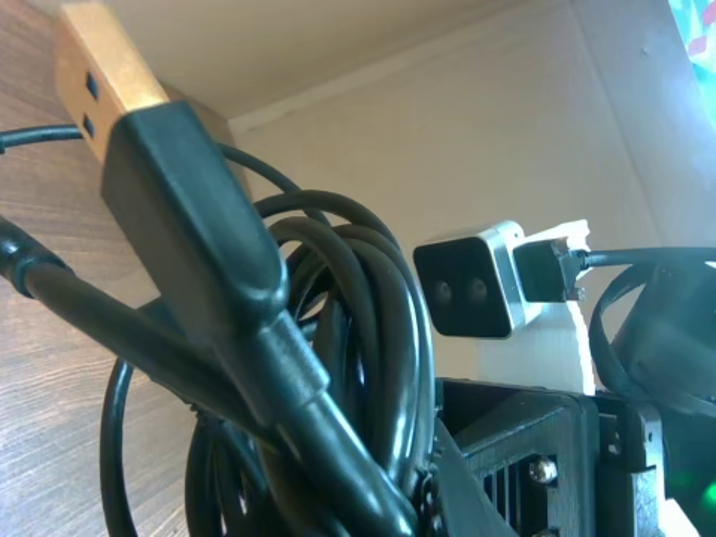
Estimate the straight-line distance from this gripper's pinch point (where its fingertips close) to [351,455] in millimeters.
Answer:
31

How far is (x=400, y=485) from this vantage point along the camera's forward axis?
0.071 metres

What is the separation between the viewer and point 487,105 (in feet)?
2.715

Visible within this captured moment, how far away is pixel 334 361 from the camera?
8.5 cm

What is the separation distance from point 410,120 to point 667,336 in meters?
0.712

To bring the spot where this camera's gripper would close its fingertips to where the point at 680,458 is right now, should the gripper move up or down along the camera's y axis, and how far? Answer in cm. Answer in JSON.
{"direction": "down", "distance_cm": 5.2}

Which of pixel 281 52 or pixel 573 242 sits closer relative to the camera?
pixel 573 242

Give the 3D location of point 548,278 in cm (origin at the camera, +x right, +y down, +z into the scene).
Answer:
(7.0, 0.4, 17.5)

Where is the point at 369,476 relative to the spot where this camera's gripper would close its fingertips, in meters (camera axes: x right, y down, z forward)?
(-0.001, -0.005, -0.029)

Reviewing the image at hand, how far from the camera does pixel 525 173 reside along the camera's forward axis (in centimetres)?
82.3

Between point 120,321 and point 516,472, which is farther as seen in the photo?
point 516,472

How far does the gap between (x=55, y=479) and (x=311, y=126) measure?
0.684m

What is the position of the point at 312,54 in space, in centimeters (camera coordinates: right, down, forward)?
(-7.2, -34.1, 77.2)

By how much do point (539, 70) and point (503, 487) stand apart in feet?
2.703

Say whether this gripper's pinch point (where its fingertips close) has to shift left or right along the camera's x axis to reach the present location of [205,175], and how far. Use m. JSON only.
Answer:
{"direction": "left", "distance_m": 0.023}

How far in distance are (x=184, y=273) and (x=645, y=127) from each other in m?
0.905

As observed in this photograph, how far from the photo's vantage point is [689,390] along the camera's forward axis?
0.644 ft

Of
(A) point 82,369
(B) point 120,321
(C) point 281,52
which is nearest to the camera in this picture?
(B) point 120,321

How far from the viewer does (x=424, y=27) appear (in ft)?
2.658

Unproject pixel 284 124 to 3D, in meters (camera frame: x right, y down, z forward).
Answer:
(-0.134, -0.262, 0.888)

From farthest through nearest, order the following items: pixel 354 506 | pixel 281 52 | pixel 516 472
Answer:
pixel 281 52, pixel 516 472, pixel 354 506

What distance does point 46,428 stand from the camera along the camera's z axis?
350 millimetres

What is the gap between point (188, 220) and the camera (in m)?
0.062

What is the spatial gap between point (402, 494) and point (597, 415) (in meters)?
0.115

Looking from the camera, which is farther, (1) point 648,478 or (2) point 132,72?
(1) point 648,478

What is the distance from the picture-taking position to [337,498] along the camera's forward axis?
2.55 inches

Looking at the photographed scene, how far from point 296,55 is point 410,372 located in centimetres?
77.5
